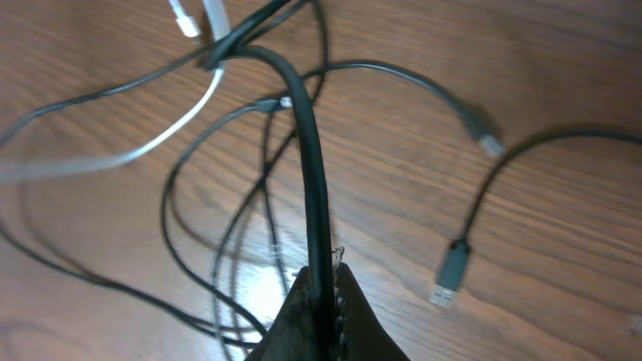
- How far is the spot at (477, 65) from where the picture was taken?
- Close to 21.2 cm.
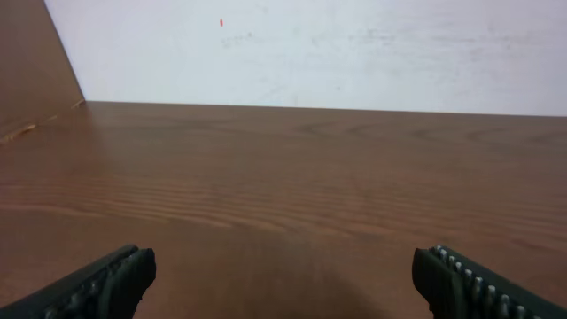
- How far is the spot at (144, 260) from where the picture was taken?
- Close to 9.6 cm.
